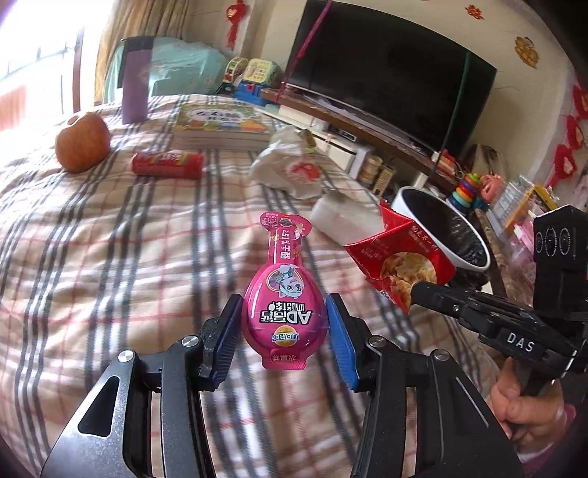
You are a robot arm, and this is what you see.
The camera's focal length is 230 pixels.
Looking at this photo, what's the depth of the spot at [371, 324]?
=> 6.7in.
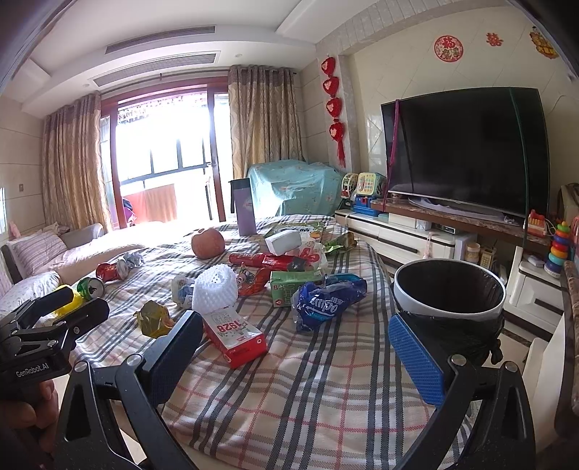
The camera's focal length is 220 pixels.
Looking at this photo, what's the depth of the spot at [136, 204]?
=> 120.9in.
